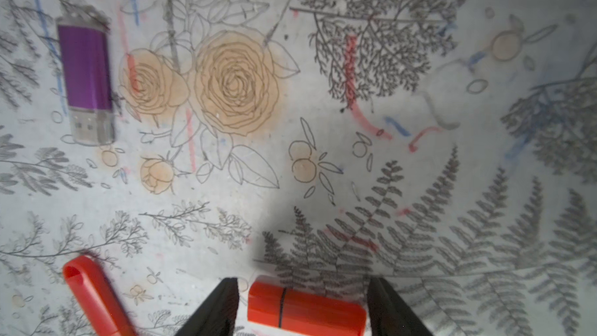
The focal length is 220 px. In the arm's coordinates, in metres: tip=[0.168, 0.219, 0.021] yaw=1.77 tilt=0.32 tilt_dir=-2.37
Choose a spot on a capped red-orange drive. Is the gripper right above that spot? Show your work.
Capped red-orange drive: at (306, 311)
Where the gripper would land: (308, 272)
Offset right in the image ≈ 0.001 m
Offset up in the image ≈ -0.015 m
Image right, in the arm's axes = (cos(yaw), sin(yaw)) = (cos(1.77), sin(1.77)) = (-0.198, 0.980)
Image up, in the arm's axes = (-sin(yaw), cos(yaw)) = (-0.980, -0.198)
Move = offset right × image right + offset up × image up = 0.001 × (-0.198, 0.980) + (-0.015) × (-0.980, -0.198) = (0.015, 0.004) m
Target = tip + move = (0.168, 0.219) + (0.015, 0.004) = (0.183, 0.223) m
Distance to move = √(0.015² + 0.004²) = 0.016 m
Lined up (within 0.02 m)? 0.016 < 0.02, so yes
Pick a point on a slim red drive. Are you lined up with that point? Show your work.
Slim red drive: at (99, 308)
Where the gripper would land: (308, 272)
Offset right in the image ≈ -0.115 m
Offset up in the image ≈ -0.031 m
Image right, in the arm's axes = (cos(yaw), sin(yaw)) = (cos(1.77), sin(1.77)) = (-0.198, 0.980)
Image up, in the arm's axes = (-sin(yaw), cos(yaw)) = (-0.980, -0.198)
Move = offset right × image right + offset up × image up = -0.115 × (-0.198, 0.980) + (-0.031) × (-0.980, -0.198) = (0.053, -0.107) m
Target = tip + move = (0.168, 0.219) + (0.053, -0.107) = (0.221, 0.112) m
Distance to move = √(0.053² + (-0.107)²) = 0.119 m
Lined up (within 0.02 m)? 0.119 ≥ 0.02, so no
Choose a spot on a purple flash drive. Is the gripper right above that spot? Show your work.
Purple flash drive: at (86, 75)
Where the gripper would land: (308, 272)
Offset right in the image ≈ -0.094 m
Offset up in the image ≈ 0.083 m
Image right, in the arm's axes = (cos(yaw), sin(yaw)) = (cos(1.77), sin(1.77)) = (-0.198, 0.980)
Image up, in the arm's axes = (-sin(yaw), cos(yaw)) = (-0.980, -0.198)
Move = offset right × image right + offset up × image up = -0.094 × (-0.198, 0.980) + 0.083 × (-0.980, -0.198) = (-0.063, -0.109) m
Target = tip + move = (0.168, 0.219) + (-0.063, -0.109) = (0.105, 0.110) m
Distance to move = √((-0.063)² + (-0.109)²) = 0.126 m
Lined up (within 0.02 m)? 0.126 ≥ 0.02, so no
